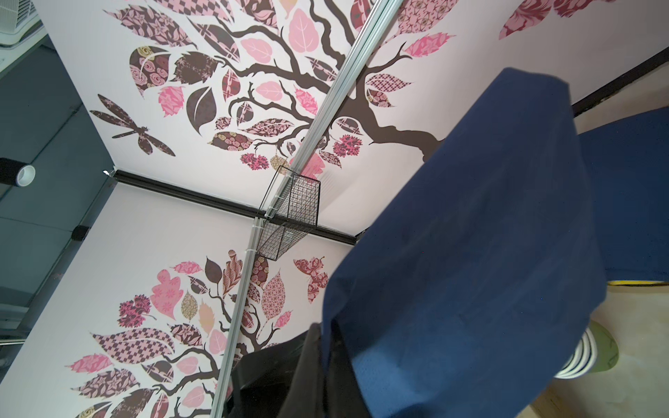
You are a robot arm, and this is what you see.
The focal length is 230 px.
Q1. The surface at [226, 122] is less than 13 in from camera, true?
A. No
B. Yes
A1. A

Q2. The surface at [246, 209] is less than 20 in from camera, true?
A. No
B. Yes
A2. A

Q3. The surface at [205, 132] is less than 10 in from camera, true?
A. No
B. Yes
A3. A

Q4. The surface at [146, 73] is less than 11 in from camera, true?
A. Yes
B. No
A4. B

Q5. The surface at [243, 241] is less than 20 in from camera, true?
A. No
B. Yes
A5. A

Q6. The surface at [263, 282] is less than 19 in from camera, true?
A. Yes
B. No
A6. B

